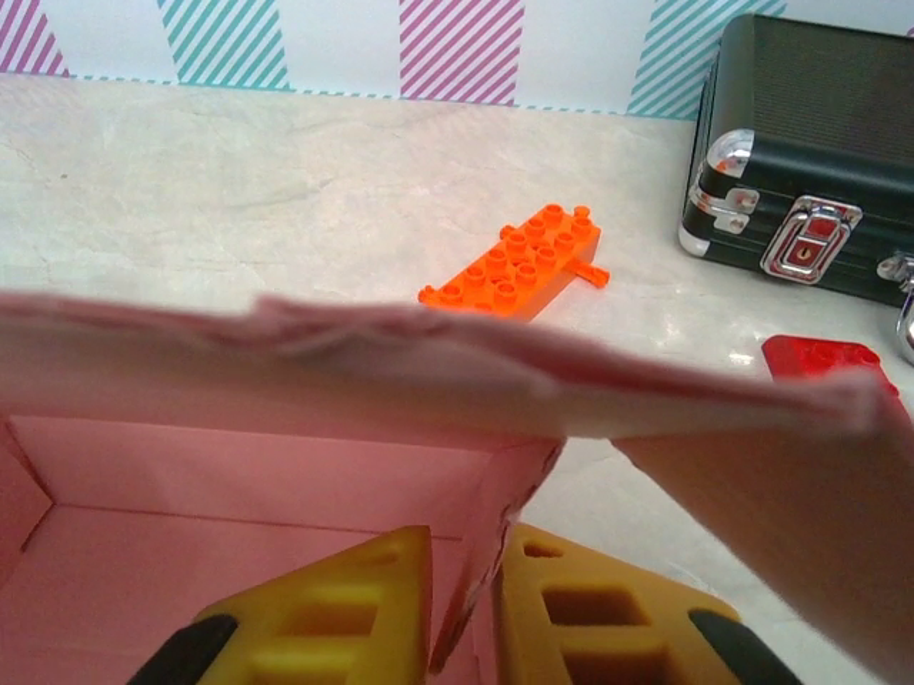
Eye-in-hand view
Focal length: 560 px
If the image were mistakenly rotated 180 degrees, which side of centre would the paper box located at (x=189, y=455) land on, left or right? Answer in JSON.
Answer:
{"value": "right"}
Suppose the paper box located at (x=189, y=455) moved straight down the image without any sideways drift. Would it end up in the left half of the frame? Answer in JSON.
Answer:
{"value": "yes"}
